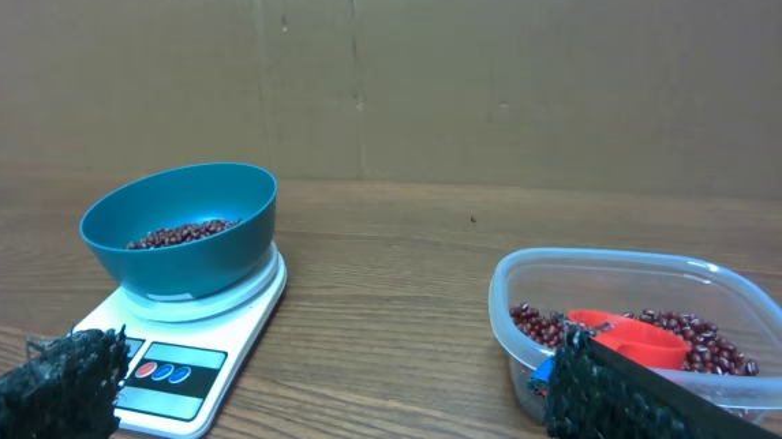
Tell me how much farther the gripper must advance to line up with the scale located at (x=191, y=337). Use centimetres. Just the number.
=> 19.2
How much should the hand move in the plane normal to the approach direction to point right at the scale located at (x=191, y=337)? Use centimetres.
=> left: 11.8 / down: 17.4
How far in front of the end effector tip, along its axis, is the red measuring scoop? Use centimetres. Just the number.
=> 13.3
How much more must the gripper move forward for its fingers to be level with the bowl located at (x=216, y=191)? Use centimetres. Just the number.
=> 34.8
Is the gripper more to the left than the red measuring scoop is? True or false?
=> true
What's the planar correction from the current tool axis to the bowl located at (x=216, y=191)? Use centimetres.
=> left: 13.3 / down: 12.1
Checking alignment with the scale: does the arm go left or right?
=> left
